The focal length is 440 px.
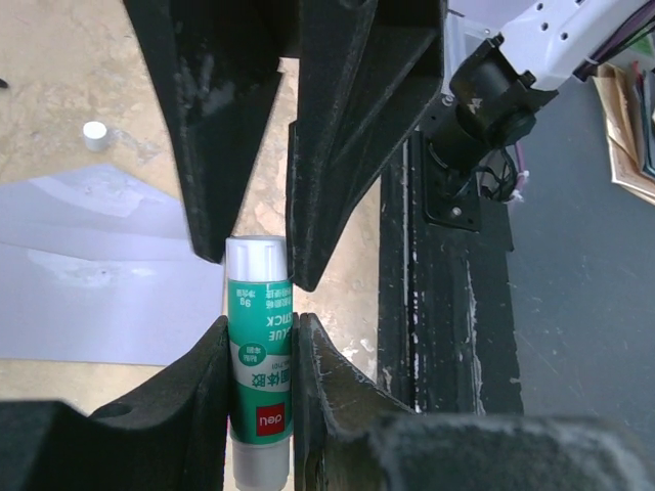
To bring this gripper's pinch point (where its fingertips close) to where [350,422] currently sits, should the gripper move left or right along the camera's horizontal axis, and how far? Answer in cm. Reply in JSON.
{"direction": "right", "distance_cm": 2.3}

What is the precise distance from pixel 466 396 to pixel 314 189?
0.36m

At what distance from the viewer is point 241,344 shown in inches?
4.81

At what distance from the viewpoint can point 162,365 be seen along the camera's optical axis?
0.34 metres

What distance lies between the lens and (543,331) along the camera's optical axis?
476 millimetres

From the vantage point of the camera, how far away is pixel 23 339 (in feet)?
1.01

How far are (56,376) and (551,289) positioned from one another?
49.2cm

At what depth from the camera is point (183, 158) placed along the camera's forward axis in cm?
12.5

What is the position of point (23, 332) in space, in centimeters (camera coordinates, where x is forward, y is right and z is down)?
(31.1, -22.9, 6.6)

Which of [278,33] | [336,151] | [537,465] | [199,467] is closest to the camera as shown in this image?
[537,465]

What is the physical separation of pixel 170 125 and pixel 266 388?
79 millimetres

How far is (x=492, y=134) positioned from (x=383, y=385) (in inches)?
10.76

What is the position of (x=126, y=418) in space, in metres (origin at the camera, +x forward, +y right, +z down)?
(0.065, -0.031, 0.027)

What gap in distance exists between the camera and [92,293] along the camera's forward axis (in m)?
0.34

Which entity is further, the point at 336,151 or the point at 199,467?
the point at 336,151

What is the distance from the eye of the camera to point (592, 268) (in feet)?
1.78

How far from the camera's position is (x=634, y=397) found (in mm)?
479

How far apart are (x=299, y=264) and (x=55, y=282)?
299 millimetres

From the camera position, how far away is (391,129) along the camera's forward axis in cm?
13.6

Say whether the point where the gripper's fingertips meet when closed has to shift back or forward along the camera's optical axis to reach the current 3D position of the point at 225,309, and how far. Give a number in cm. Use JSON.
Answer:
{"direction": "forward", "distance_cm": 22.9}

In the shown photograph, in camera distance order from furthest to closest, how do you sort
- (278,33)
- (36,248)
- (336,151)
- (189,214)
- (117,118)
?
(117,118)
(36,248)
(278,33)
(189,214)
(336,151)

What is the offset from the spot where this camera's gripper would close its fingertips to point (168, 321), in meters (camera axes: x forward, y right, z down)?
(0.205, -0.112, 0.037)

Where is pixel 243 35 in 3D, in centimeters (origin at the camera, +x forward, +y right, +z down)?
(13.8, -2.7, -6.7)

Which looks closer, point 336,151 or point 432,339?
point 336,151

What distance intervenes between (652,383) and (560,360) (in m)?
0.12

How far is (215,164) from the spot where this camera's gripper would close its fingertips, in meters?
0.06

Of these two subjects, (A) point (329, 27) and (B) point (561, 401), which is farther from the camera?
(B) point (561, 401)
